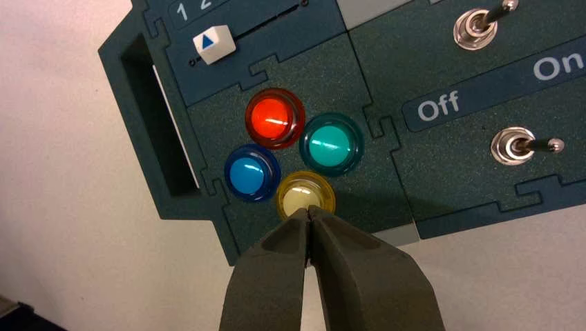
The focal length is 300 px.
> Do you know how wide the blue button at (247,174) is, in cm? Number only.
1.9
